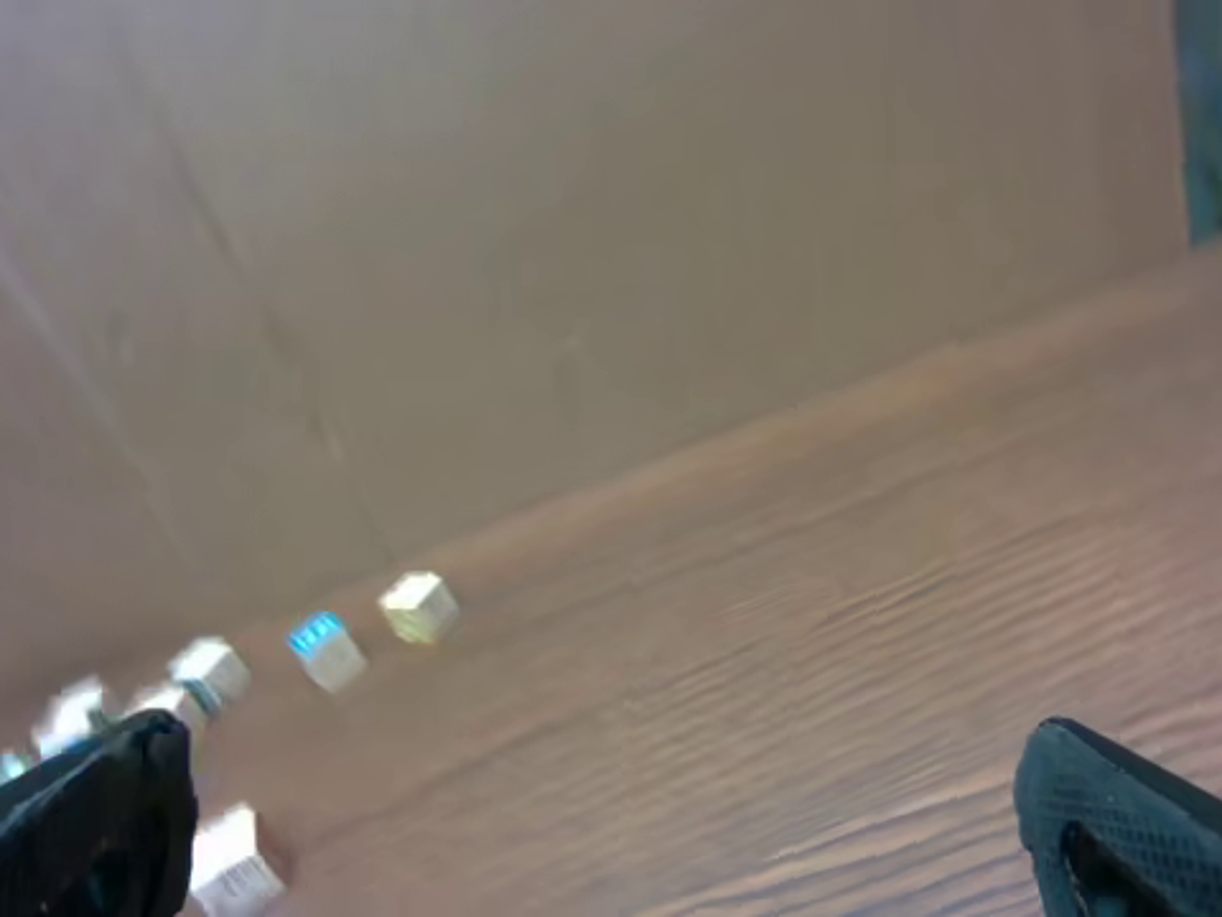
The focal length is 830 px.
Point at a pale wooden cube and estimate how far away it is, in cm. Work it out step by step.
Position in the image: (418, 602)
Edge pixels: (396, 583), (445, 632)
Span in pixels = √((445 − 396)² + (632 − 583)²) = 69 px
Actual span ≈ 4.4 cm
Distance = focal length × actual span ÷ span in pixels = 830 × 4.4 ÷ 69 = 52.9 cm
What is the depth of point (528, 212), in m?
0.565
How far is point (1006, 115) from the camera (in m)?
0.571
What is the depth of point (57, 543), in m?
0.623
